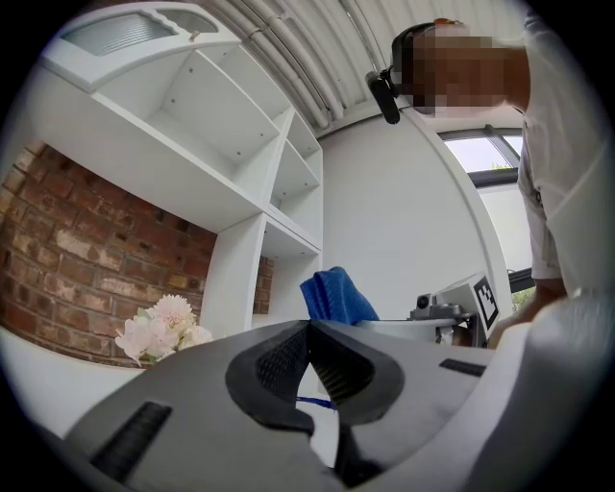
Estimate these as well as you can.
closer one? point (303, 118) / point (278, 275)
point (278, 275)
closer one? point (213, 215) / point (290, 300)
point (213, 215)
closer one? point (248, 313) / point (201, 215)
point (248, 313)
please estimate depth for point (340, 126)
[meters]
1.242
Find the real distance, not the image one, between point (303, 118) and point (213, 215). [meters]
1.319
